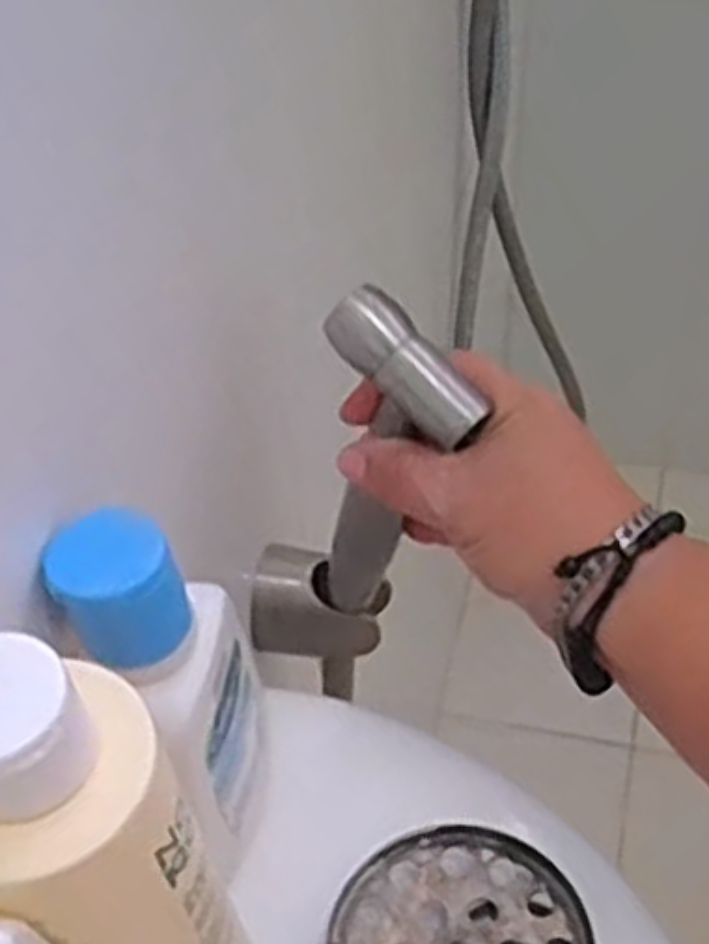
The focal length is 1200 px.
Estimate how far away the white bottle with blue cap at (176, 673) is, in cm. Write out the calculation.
Opposite edges: (51, 533), (249, 837)
Real span ≈ 9.5 cm
Span in the image = √((249 − 51)² + (837 − 533)²) = 363 px
Distance = focal length × real span ÷ span in the image = 1200 × 9.5 ÷ 363 = 31.4 cm
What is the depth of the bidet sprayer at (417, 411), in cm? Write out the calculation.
Opposite edges: (362, 284), (366, 611)
Real span ≈ 11.3 cm
Span in the image = √((366 − 362)² + (611 − 284)²) = 327 px
Distance = focal length × real span ÷ span in the image = 1200 × 11.3 ÷ 327 = 41.5 cm
